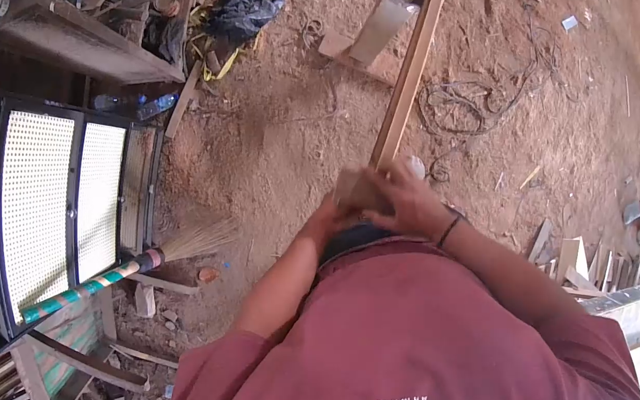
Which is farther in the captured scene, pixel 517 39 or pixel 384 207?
pixel 517 39

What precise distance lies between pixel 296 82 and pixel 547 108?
4.403 ft

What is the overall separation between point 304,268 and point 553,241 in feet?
5.330

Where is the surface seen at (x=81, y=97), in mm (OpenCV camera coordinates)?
(-1279, -519, 1272)

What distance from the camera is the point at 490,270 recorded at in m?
0.405

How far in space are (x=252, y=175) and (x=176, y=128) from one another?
0.439m

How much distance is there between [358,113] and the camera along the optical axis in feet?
4.575

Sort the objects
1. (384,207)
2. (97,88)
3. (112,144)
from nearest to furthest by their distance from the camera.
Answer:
(384,207), (112,144), (97,88)

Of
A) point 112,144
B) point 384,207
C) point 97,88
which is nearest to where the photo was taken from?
point 384,207

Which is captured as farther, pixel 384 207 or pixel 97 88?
pixel 97 88

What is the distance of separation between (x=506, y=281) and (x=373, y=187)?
26.5cm

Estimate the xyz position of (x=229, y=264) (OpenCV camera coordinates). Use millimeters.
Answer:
(-433, 311, 1465)

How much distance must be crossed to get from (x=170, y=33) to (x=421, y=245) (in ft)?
3.994

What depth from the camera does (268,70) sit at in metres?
1.347

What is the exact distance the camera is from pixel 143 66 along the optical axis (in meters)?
1.037

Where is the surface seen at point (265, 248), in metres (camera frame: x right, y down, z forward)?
(-0.251, 0.223, 1.450)

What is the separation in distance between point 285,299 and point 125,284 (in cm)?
135.6

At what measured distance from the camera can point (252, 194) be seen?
1.423 m

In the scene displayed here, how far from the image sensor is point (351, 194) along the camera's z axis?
1.769 ft

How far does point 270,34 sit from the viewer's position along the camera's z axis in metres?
1.319

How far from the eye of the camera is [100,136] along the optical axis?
2.712 feet

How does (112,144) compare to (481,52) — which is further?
(481,52)

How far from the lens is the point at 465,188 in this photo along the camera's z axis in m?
1.406
